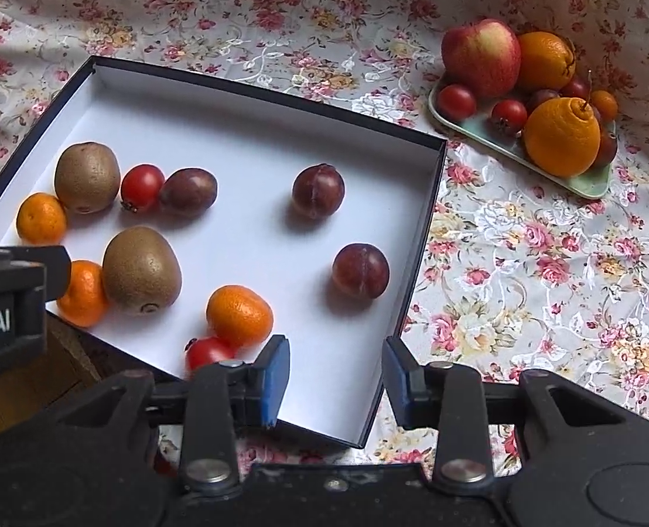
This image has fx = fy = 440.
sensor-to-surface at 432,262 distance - 30.0 cm
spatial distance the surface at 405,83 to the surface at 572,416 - 37.2 cm
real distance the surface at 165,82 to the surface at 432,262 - 25.9 cm
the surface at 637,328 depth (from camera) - 28.2 cm
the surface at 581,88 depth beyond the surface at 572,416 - 28.4 cm
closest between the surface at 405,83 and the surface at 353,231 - the surface at 353,231
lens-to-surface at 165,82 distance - 32.6 cm
